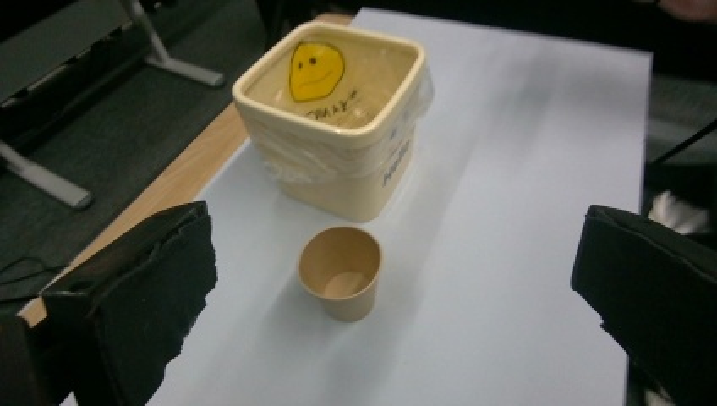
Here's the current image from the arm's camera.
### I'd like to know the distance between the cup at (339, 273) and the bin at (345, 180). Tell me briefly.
Just about 10.2cm.

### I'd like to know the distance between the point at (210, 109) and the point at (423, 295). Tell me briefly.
Just about 154.8cm.

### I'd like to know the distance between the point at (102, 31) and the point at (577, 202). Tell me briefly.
Just about 194.3cm.

